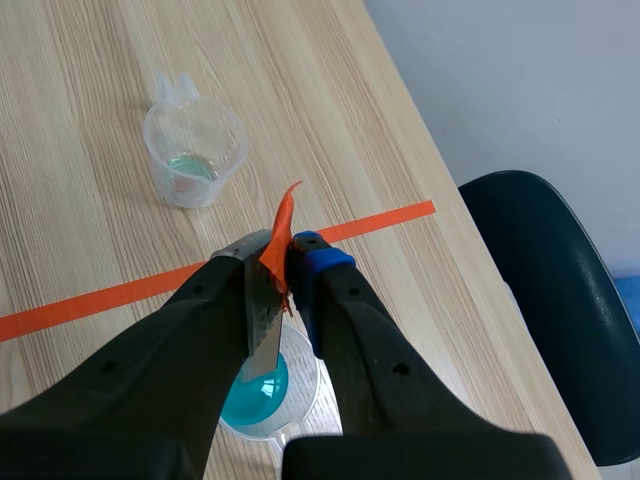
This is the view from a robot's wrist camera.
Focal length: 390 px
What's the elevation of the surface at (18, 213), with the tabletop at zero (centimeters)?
It's 0.0 centimeters up.
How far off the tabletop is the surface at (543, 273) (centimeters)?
It's 2.7 centimeters up.
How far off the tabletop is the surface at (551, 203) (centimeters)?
It's 6.7 centimeters up.
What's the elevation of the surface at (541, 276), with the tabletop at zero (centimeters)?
It's 2.3 centimeters up.
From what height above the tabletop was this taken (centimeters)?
It's 41.3 centimeters up.
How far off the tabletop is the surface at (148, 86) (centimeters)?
It's 0.0 centimeters up.
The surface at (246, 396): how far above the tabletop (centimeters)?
Its height is 2.0 centimeters.
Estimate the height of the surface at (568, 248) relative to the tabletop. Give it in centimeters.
It's 6.0 centimeters up.
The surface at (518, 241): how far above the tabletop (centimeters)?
Its height is 1.9 centimeters.
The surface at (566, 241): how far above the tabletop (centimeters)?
It's 6.1 centimeters up.
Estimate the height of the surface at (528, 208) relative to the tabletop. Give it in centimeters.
It's 4.8 centimeters up.
